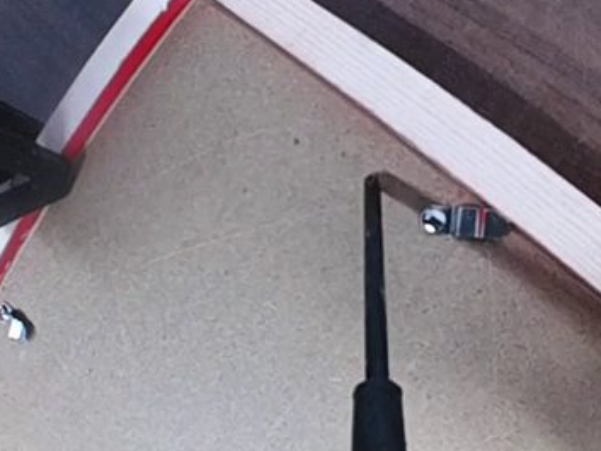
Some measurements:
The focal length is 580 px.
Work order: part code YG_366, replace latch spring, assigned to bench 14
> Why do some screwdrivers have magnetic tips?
A magnetic tip holds a steel screw in place so it doesn't fall off while you position it.
> Which has more distance from the camera: the spot at [276, 104] or the small metal clip @ [460, 222]? Use a full sentence.
Of the small metal clip @ [460, 222] and the spot at [276, 104], the one with the larger depth is the spot at [276, 104].
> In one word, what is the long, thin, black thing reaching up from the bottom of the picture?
Rod
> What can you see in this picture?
A brown board with pale raised edges, a red strip, a black rod with a bent tip, and two small shiny metal pieces.
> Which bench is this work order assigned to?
The work order is assigned to bench 14.
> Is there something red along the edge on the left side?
Yes, a red strip runs along the edge on the left.
